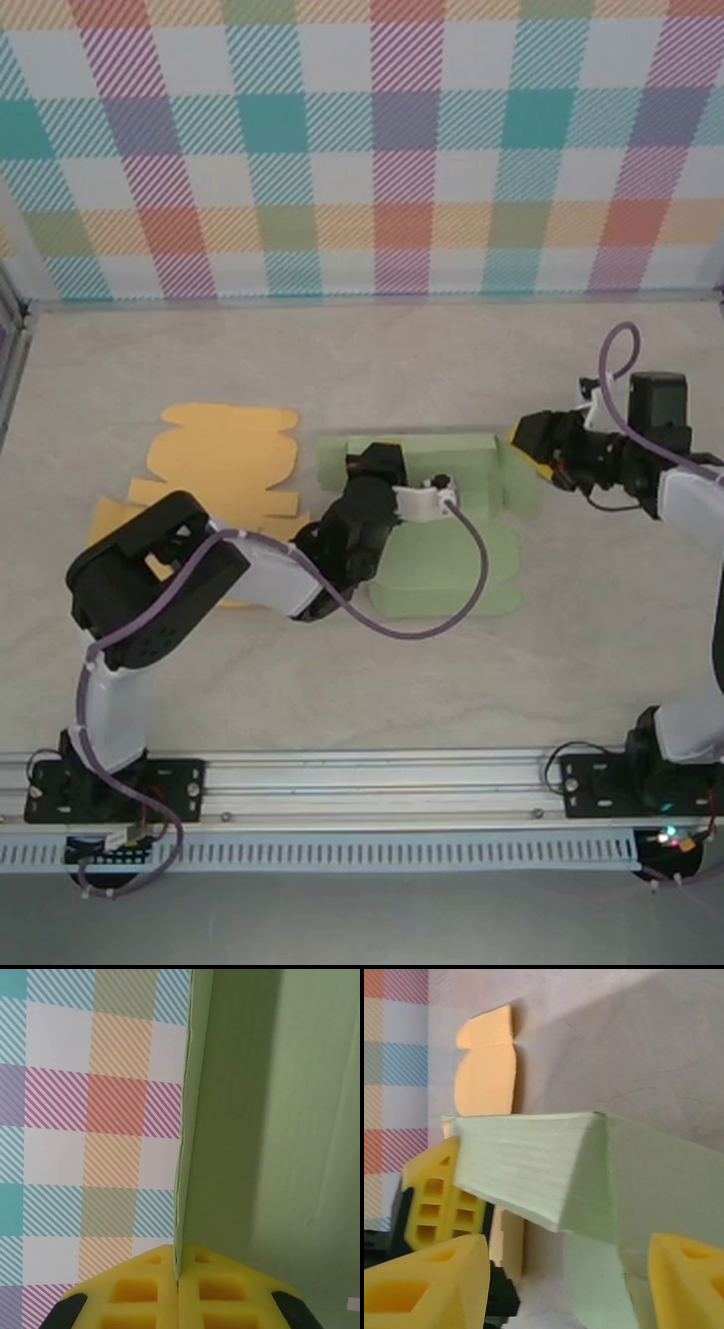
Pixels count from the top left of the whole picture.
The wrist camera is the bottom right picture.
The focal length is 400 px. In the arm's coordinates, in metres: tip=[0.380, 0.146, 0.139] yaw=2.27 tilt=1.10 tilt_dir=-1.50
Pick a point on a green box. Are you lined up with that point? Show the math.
Green box: at (667, 1174)
Going straight down, the gripper lands at: (643, 1239)
Gap right in the picture: about -0.011 m, after correcting for the viewing angle (in raw pixels, the point is right of the landing spot)
Gap up in the picture: about 0.015 m
Picture right, in the arm's axes = (cos(yaw), sin(yaw)) = (cos(2.27), sin(2.27)) = (-0.644, 0.765)
Picture up, in the arm's axes = (-sin(yaw), cos(yaw)) = (-0.765, -0.644)
Move = gap right * picture right + gap up * picture up = -0.011 * (-0.644, 0.765) + 0.015 * (-0.765, -0.644) = (-0.004, -0.018) m
New position = tip + move = (0.380, 0.146) + (-0.004, -0.018) = (0.376, 0.128) m
Distance to move = sqrt((-0.004)^2 + (-0.018)^2) = 0.018 m
Lined up (within 0.02 m)? 0.018 < 0.02, so yes
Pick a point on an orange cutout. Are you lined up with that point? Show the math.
Orange cutout: at (489, 1066)
Going straight down, the gripper lands at: (643, 1239)
Gap right in the picture: about -0.369 m
Gap up in the picture: about 0.119 m
Picture right, in the arm's axes = (cos(yaw), sin(yaw)) = (cos(2.27), sin(2.27)) = (-0.644, 0.765)
Picture up, in the arm's axes = (-sin(yaw), cos(yaw)) = (-0.765, -0.644)
Move = gap right * picture right + gap up * picture up = -0.369 * (-0.644, 0.765) + 0.119 * (-0.765, -0.644) = (0.147, -0.359) m
New position = tip + move = (0.380, 0.146) + (0.147, -0.359) = (0.527, -0.213) m
Distance to move = sqrt(0.147^2 + (-0.359)^2) = 0.388 m
Lined up (within 0.02 m)? 0.388 >= 0.02, so no
